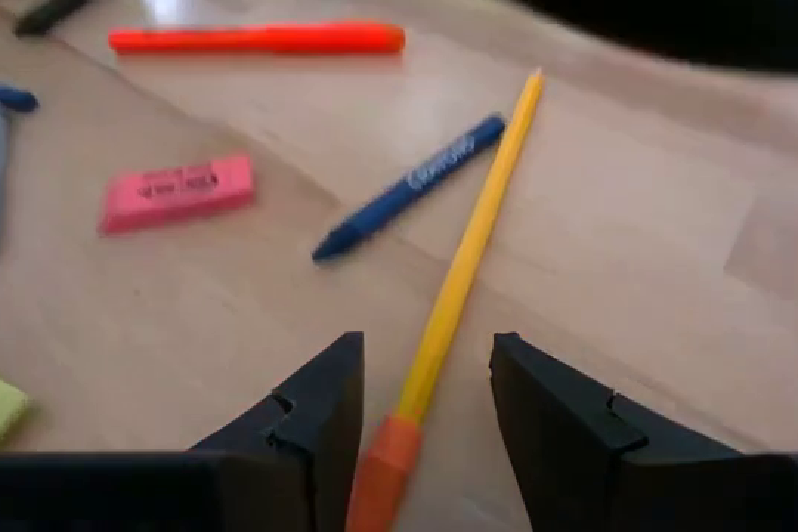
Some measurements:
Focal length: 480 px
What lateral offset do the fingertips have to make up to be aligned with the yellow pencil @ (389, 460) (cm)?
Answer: For the yellow pencil @ (389, 460): 1.0 centimetres left.
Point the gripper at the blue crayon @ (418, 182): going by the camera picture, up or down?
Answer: The gripper should go up.
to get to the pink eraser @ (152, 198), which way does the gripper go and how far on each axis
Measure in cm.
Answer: 8.5 centimetres left, 2.3 centimetres up and 5.4 centimetres forward from the fingertips.
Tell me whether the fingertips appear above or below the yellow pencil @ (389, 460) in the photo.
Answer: In the photo, the fingertips are above the yellow pencil @ (389, 460).
